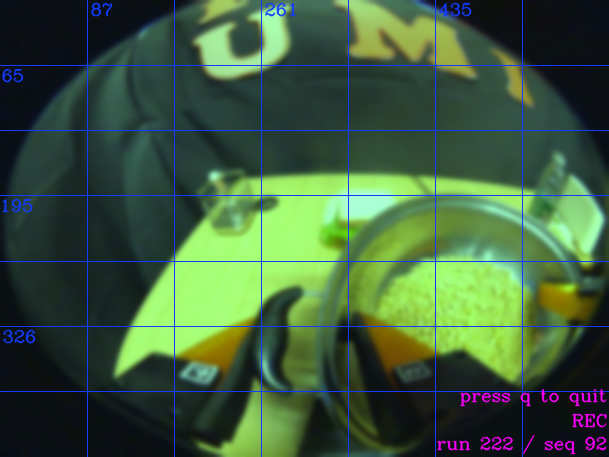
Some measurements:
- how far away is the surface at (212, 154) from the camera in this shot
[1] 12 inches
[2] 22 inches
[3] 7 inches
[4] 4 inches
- [2] 22 inches
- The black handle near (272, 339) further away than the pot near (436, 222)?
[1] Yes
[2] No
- [2] No
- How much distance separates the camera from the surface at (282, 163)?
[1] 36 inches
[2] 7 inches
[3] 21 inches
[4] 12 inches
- [3] 21 inches
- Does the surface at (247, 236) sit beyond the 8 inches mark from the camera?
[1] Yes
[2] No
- [1] Yes
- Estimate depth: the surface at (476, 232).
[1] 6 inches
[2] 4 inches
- [1] 6 inches
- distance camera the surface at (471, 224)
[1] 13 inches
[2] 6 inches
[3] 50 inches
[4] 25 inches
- [2] 6 inches
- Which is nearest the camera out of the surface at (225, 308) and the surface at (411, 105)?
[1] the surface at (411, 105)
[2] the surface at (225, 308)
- [2] the surface at (225, 308)
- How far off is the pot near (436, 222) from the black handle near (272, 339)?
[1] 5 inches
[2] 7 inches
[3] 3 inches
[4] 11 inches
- [2] 7 inches
